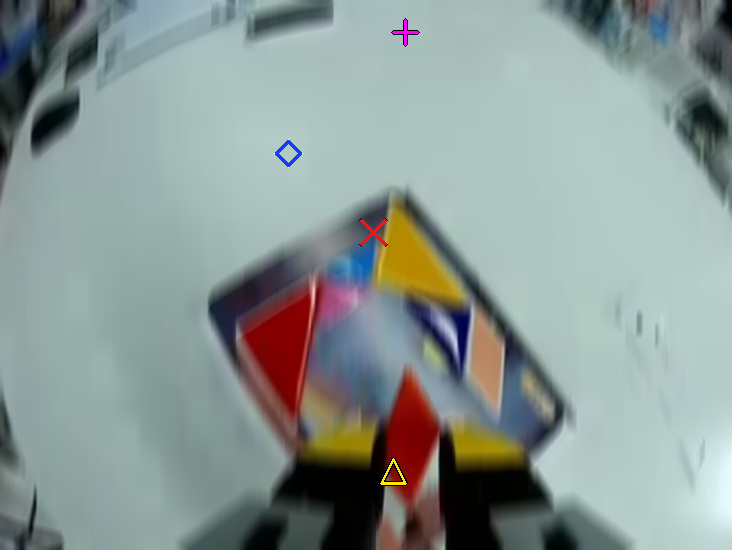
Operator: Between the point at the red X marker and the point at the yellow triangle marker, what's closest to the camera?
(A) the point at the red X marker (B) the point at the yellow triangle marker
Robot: (B)
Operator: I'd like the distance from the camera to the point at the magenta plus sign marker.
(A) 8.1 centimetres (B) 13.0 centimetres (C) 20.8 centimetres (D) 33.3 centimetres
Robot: (D)
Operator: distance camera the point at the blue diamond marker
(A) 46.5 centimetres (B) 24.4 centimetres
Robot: (B)
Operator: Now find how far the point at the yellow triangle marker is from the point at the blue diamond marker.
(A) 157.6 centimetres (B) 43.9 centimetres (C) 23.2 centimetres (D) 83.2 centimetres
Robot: (C)
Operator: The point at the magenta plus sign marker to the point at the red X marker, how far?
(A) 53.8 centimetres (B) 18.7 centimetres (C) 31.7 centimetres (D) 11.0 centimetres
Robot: (C)
